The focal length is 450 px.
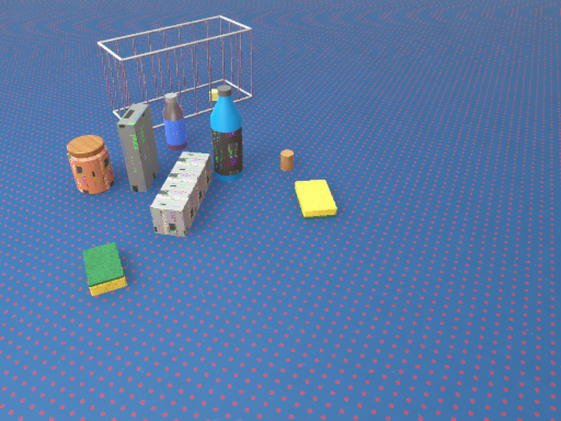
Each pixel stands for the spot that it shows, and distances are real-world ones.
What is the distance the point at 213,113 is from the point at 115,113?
1.559 ft

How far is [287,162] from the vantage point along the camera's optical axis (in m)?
1.05

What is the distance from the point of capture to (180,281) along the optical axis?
79.0 centimetres

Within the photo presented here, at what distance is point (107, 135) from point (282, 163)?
0.50 meters

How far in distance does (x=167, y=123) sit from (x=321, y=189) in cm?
42.1

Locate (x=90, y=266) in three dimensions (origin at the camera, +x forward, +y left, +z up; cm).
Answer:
(76.9, 33.6, -9.9)

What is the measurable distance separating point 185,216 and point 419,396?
0.50m

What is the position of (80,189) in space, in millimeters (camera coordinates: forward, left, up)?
(971, 448, 48)

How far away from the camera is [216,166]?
1.02 m

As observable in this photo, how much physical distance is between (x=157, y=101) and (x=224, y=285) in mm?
791

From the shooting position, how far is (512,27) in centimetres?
192.7

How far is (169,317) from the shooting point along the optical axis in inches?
28.67

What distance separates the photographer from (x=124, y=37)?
1.19 m

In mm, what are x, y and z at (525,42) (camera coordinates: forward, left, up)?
(1789, -928, 643)

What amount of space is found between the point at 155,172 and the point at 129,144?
13.0cm

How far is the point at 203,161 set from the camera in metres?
0.97

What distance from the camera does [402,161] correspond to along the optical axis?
1.11 metres

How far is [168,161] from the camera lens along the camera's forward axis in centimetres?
109.2
